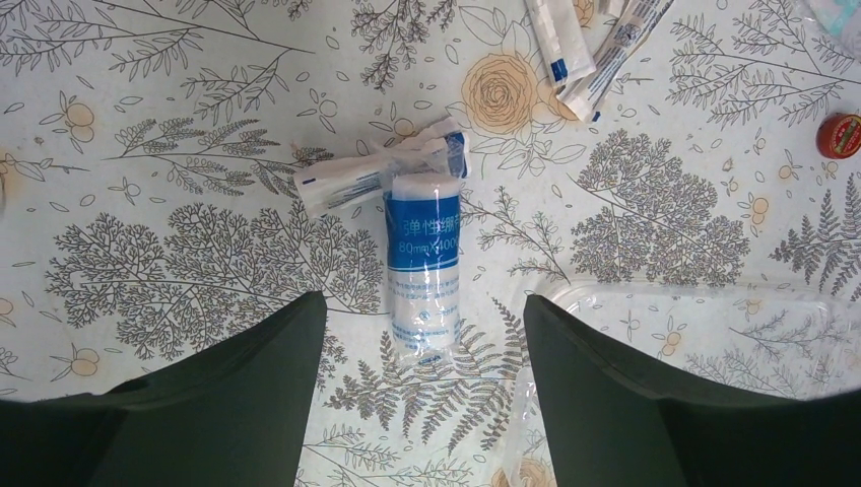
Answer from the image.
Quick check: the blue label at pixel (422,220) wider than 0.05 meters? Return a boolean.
false

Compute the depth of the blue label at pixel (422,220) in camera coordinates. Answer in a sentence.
The camera depth at the blue label at pixel (422,220) is 0.19 meters.

